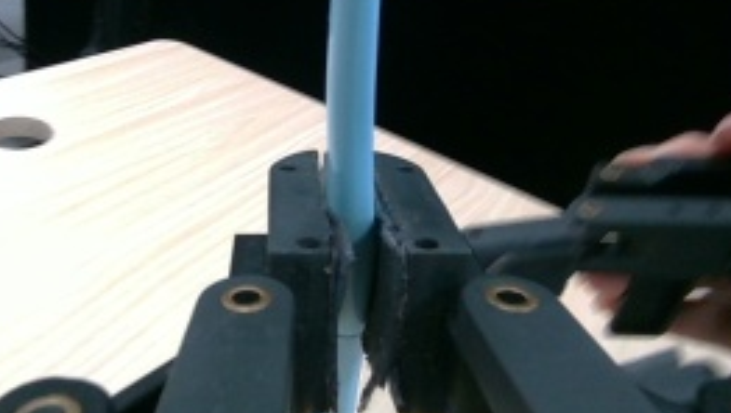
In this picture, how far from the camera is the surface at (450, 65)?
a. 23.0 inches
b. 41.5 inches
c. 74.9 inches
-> b. 41.5 inches
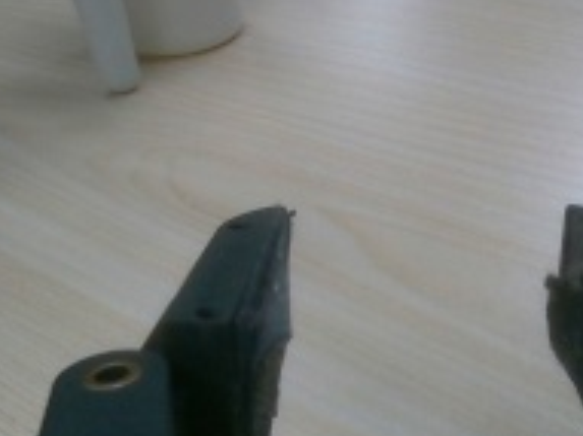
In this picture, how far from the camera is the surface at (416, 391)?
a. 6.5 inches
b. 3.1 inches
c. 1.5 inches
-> a. 6.5 inches
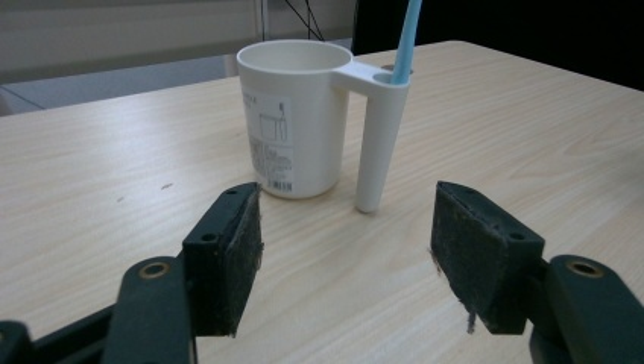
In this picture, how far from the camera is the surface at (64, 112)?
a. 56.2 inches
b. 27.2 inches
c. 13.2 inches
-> c. 13.2 inches
